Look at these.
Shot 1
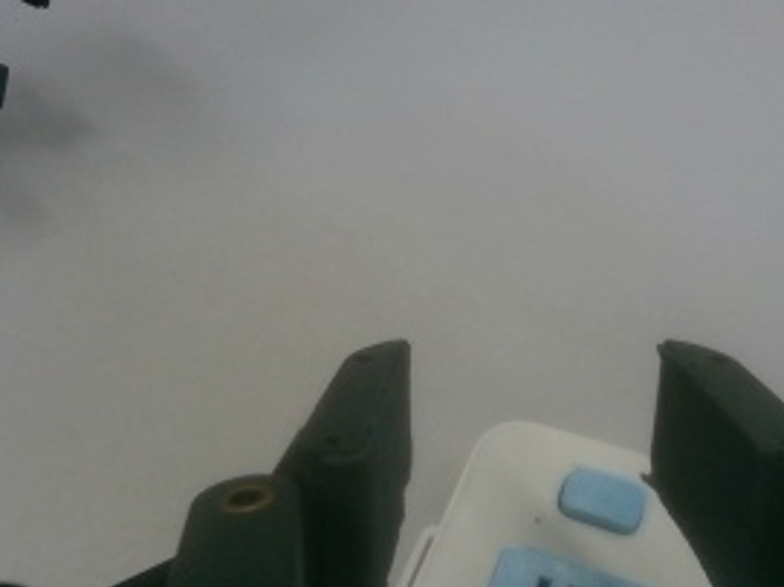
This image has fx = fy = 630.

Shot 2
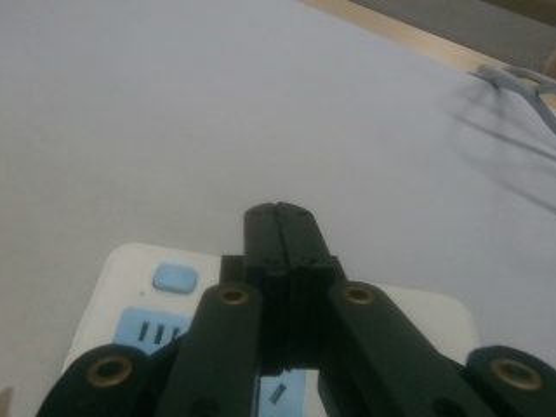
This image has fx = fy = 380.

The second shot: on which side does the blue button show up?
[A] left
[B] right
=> A
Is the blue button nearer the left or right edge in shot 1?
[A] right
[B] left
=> A
